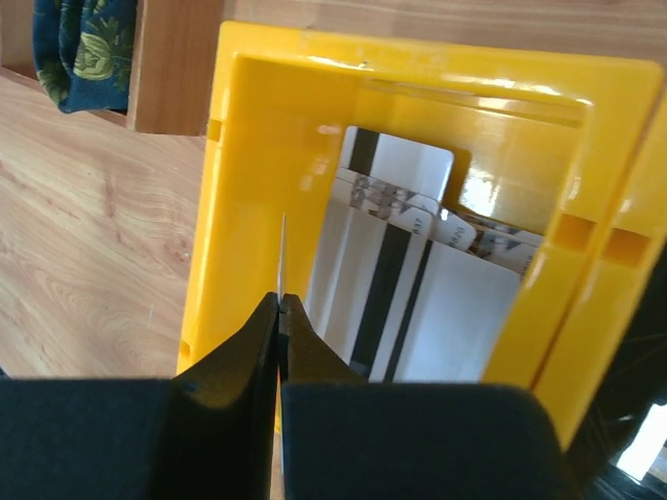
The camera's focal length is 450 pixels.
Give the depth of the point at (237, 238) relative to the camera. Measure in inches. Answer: 6.7 inches
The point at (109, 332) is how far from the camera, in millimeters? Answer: 362 millimeters
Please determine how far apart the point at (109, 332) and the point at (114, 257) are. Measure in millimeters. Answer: 68 millimeters
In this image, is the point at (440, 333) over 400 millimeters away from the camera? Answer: No
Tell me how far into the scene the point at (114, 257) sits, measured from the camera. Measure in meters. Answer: 0.341 meters
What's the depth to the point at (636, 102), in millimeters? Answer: 89 millimeters
